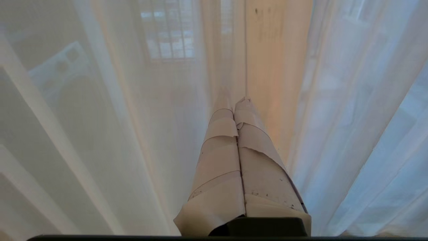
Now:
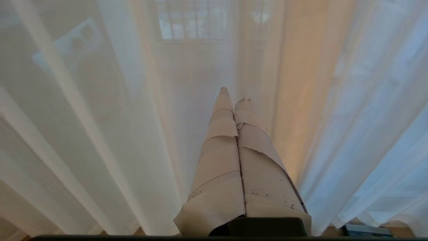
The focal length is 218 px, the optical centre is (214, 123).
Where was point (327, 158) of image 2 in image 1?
[310, 171]
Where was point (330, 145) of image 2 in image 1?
[311, 157]
